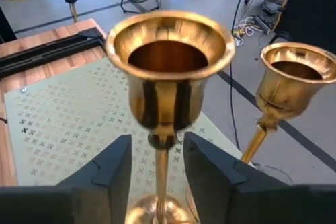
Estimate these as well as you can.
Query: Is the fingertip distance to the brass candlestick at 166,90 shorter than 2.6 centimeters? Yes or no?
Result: No
